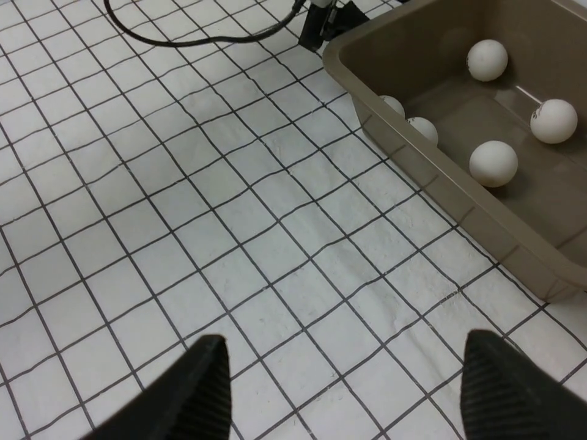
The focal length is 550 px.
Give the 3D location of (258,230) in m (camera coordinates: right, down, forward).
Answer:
(-0.030, 0.009, 0.482)

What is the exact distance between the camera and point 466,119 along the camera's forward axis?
541 mm

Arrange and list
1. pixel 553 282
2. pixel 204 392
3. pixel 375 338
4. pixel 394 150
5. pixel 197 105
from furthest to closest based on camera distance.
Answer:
pixel 197 105 > pixel 394 150 > pixel 375 338 > pixel 553 282 > pixel 204 392

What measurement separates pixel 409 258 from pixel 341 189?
0.09 metres

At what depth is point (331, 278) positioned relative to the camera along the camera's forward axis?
44.7 cm

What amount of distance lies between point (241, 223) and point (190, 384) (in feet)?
1.30

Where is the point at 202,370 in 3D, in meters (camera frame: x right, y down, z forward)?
(-0.016, 0.026, 0.098)

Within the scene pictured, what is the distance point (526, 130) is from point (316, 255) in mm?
246

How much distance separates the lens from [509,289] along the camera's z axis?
43.0 centimetres

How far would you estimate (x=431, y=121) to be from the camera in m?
0.54

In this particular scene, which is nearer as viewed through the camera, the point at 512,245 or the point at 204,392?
the point at 204,392

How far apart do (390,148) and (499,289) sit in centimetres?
15.8

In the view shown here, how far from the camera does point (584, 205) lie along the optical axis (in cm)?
47.0

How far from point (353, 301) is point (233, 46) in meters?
0.35

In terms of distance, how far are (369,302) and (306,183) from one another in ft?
0.44

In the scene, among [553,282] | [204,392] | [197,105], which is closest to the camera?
[204,392]

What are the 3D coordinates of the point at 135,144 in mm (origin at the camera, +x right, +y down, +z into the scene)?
(-153, -73, 553)

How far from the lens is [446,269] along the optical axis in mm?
445

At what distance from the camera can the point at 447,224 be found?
18.57 inches

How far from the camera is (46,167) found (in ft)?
1.78

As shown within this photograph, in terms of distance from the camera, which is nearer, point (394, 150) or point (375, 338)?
point (375, 338)

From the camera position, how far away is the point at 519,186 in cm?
48.8

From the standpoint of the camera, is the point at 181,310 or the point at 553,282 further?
the point at 181,310
